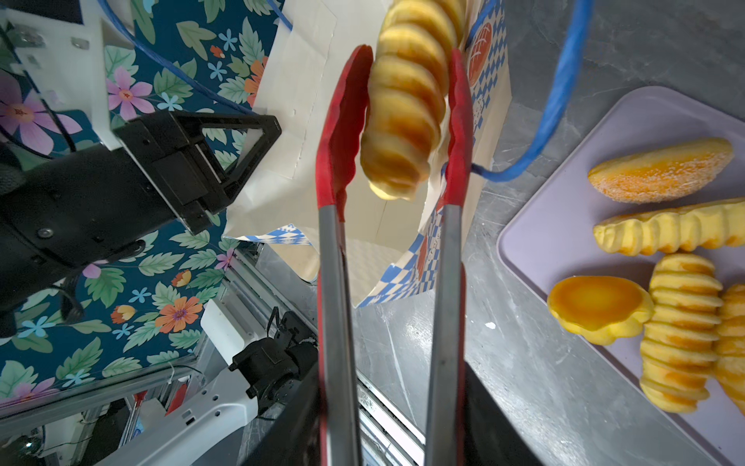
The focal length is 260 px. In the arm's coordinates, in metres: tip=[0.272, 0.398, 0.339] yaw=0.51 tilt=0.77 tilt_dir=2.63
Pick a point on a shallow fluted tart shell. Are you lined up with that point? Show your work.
Shallow fluted tart shell: pixel (596, 307)
Where the gripper would land if lowered vertically: (386, 374)
Offset right in the picture ≈ 0.115 m
Offset up in the picture ≈ -0.002 m
Picture right, in the arm's axes = (cos(yaw), sin(yaw)) = (cos(0.51), sin(0.51)) = (0.873, 0.488)
Picture up, in the arm's axes = (-sin(yaw), cos(yaw)) = (-0.488, 0.873)
Move = offset right · picture right + offset up · picture up = 0.115 · (0.873, 0.488) + (-0.002) · (-0.488, 0.873) = (0.101, 0.054) m
New position = tip + move = (0.272, 0.398) + (0.101, 0.054) = (0.373, 0.452) m
Distance to move = √(0.101² + 0.054²) = 0.115 m
Lined up (within 0.02 m)? 0.115 ≥ 0.02, so no
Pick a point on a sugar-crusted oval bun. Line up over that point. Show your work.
Sugar-crusted oval bun: pixel (660, 169)
Where the gripper would land if lowered vertically: (386, 374)
Offset right in the picture ≈ 0.180 m
Offset up in the picture ≈ 0.129 m
Picture right, in the arm's axes = (cos(yaw), sin(yaw)) = (cos(0.51), sin(0.51)) = (0.873, 0.488)
Picture up, in the arm's axes = (-sin(yaw), cos(yaw)) = (-0.488, 0.873)
Move = offset right · picture right + offset up · picture up = 0.180 · (0.873, 0.488) + 0.129 · (-0.488, 0.873) = (0.094, 0.200) m
New position = tip + move = (0.272, 0.398) + (0.094, 0.200) = (0.366, 0.598) m
Distance to move = √(0.094² + 0.200²) = 0.221 m
Lined up to begin with (within 0.02 m)? 0.221 ≥ 0.02, so no
